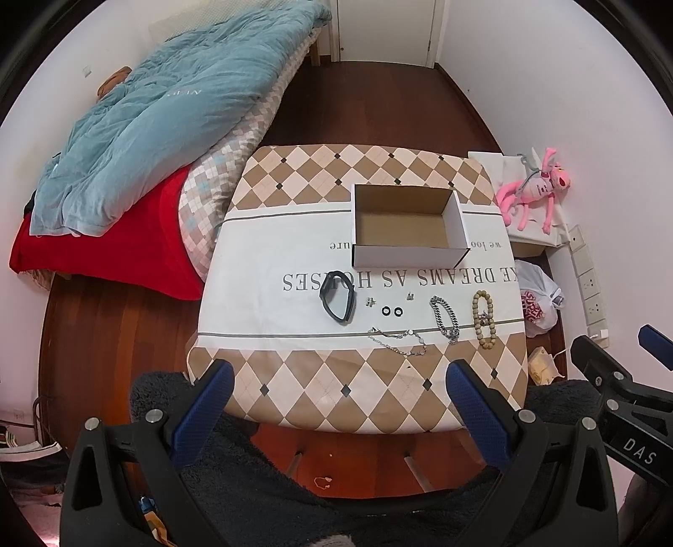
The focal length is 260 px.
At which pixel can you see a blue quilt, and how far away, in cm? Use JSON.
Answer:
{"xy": [160, 114], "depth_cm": 38.7}

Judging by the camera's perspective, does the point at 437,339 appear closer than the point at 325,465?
Yes

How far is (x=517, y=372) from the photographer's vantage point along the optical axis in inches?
13.53

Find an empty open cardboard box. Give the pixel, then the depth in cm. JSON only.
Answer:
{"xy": [408, 225], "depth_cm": 44.8}

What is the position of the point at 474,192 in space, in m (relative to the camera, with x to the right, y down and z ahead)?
(0.296, -0.202, 0.479)

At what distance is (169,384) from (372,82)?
209.0 centimetres

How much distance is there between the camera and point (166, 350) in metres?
0.80

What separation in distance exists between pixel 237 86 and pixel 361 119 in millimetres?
986

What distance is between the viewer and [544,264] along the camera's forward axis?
81.6cm

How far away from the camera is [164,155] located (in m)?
0.40

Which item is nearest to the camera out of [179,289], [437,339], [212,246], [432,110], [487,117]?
[437,339]

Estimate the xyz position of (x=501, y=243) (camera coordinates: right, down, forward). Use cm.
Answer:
(32.1, -8.4, 43.3)

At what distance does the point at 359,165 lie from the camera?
1.674 ft

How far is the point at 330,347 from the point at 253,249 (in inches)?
8.65

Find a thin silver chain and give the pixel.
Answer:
[398,340]

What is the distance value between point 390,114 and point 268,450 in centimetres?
175.6

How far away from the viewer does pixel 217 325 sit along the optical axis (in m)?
0.39

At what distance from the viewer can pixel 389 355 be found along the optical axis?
36.8cm

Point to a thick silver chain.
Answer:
[444, 320]

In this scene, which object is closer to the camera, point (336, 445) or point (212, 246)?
point (212, 246)

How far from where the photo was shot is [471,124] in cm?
127.9

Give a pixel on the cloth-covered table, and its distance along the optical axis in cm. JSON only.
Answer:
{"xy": [295, 391], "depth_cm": 35.2}

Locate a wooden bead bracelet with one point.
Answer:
[484, 319]
